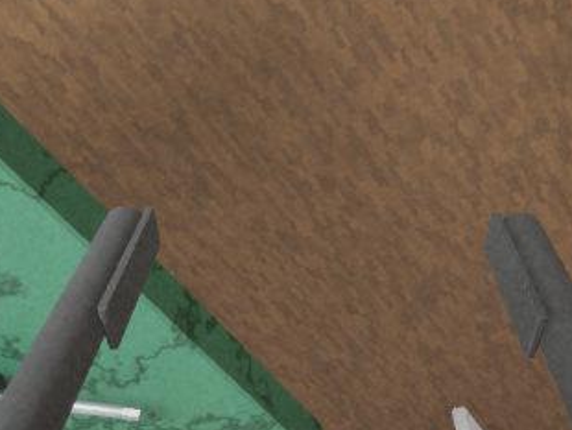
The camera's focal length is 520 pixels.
If I'm looking through this camera, how far away is the spot at pixel (303, 196)?
(a) 62cm (b) 110cm
(b)
Depth estimate for the spot at pixel (281, 128), please.
(a) 68cm (b) 150cm (c) 101cm
(c)
Pick the farther one: the spot at pixel (190, 355) or the spot at pixel (10, 198).
(a) the spot at pixel (10, 198) (b) the spot at pixel (190, 355)
(b)
Kindly provide the distance between the spot at pixel (10, 198) and the spot at pixel (281, 128).
(a) 12cm (b) 79cm (c) 22cm (d) 42cm
(b)
Estimate how far the spot at pixel (190, 355) lies from the spot at pixel (303, 196) in the physical scene.
(a) 121cm (b) 81cm
(b)
